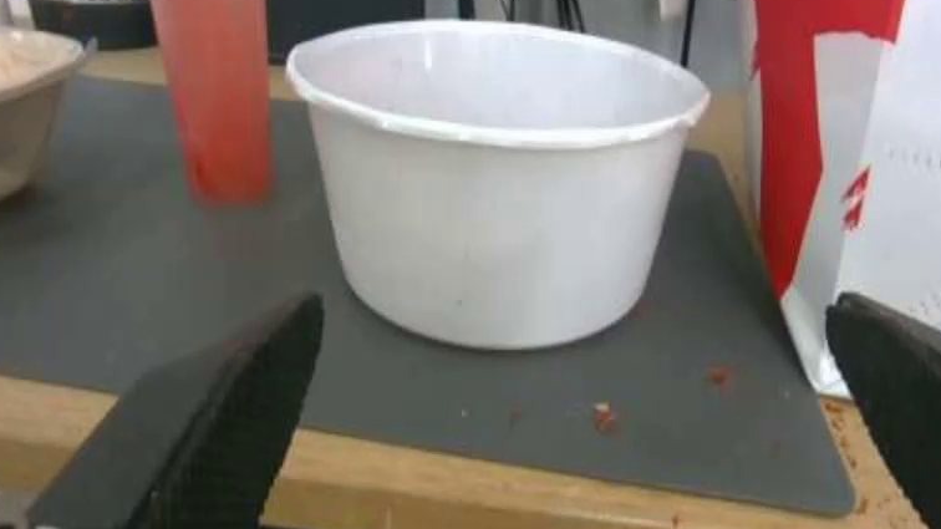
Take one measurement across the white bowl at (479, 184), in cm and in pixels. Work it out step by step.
Actual size ≈ 17.4 cm
Edge pixels: (324, 177), (669, 194)
Size in the image = √((669 − 324)² + (194 − 177)²) = 345 px
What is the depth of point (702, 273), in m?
0.405
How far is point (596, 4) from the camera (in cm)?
302.3
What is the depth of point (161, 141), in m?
0.509
